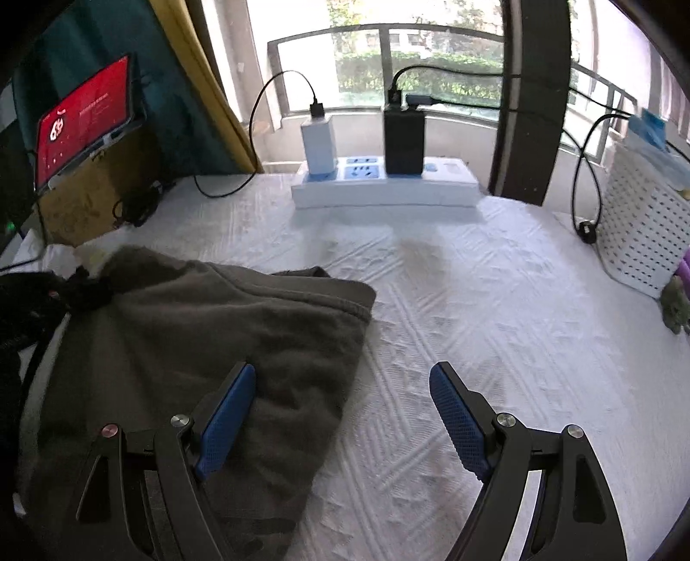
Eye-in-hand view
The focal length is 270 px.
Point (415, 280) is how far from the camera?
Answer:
Its depth is about 7.1 inches.
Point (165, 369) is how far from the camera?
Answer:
Its depth is about 4.7 inches.
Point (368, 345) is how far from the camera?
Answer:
Its depth is about 6.0 inches.
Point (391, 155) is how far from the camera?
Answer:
Its depth is about 8.6 inches.
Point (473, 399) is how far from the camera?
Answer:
Its depth is about 3.3 inches.
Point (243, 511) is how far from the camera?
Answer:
Its depth is about 3.1 inches.
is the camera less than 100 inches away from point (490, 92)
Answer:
yes
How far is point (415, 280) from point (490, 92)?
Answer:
Roughly 70.2 inches.
